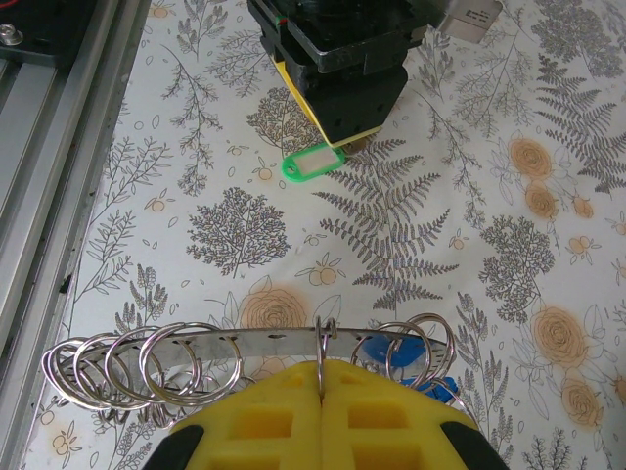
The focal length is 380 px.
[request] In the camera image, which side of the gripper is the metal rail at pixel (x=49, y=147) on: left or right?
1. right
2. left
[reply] 2. left
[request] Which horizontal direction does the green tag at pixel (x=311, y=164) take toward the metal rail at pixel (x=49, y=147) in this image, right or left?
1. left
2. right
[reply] 1. left
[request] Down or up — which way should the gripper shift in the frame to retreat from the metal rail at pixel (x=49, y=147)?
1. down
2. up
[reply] 1. down
